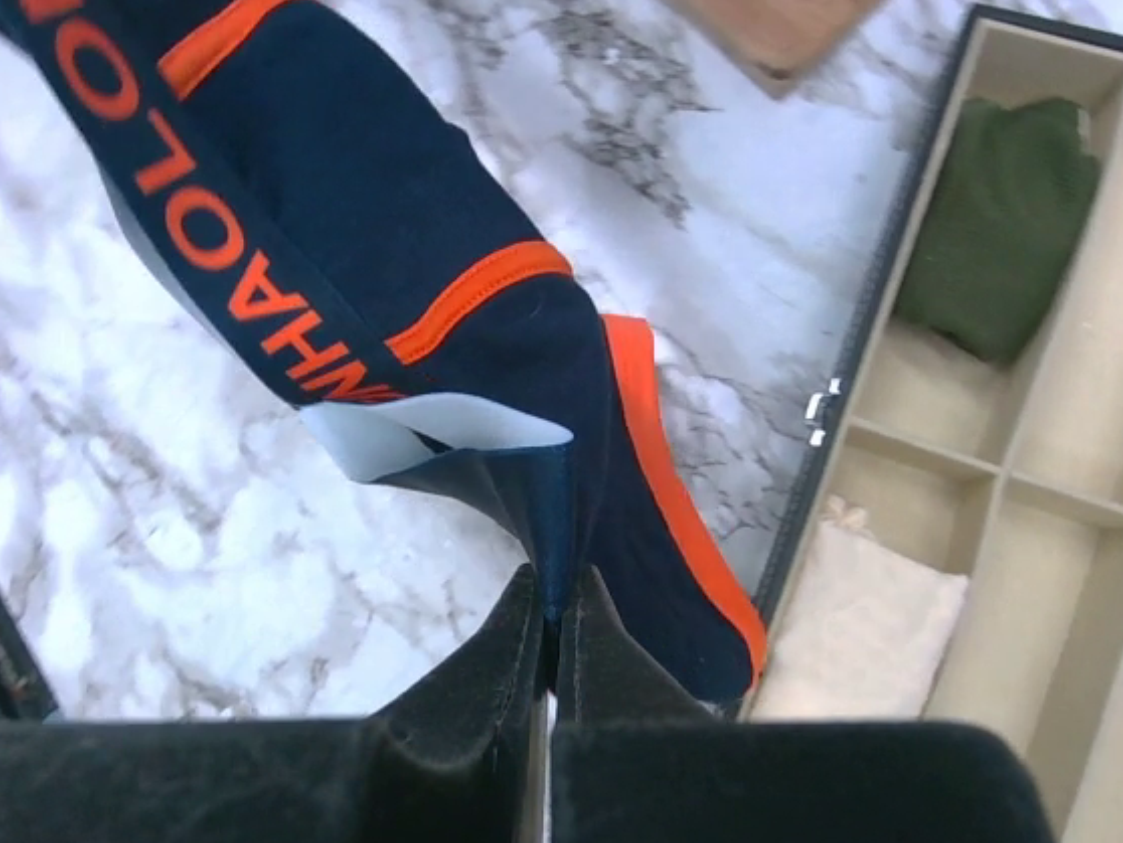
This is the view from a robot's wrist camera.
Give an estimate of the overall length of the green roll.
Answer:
4.0 in
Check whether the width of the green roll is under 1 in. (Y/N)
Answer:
N
